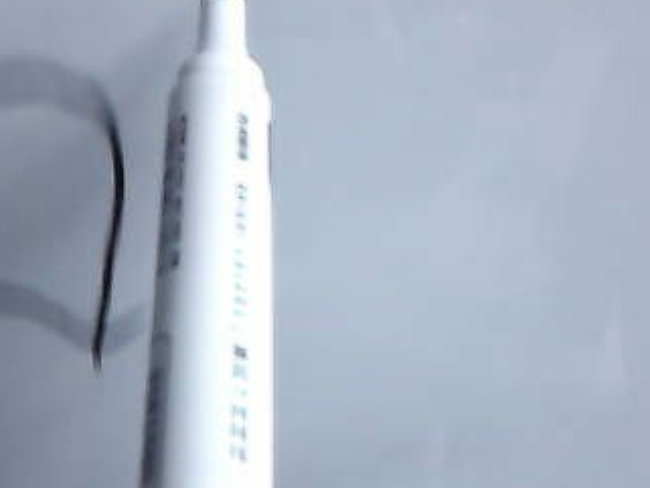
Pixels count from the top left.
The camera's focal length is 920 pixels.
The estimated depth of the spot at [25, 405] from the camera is 24.1 cm.
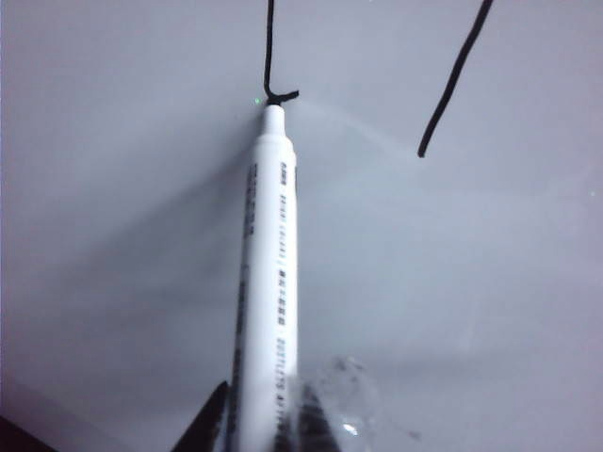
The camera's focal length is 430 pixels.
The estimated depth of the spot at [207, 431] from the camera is 8.0 cm.
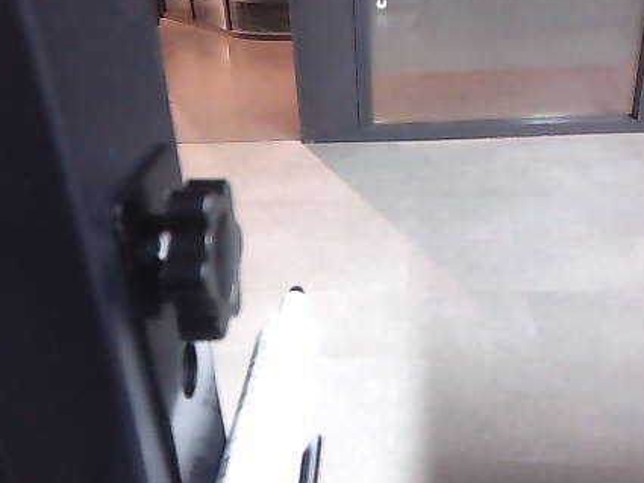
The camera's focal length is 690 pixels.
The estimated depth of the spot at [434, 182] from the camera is 241.6 cm.
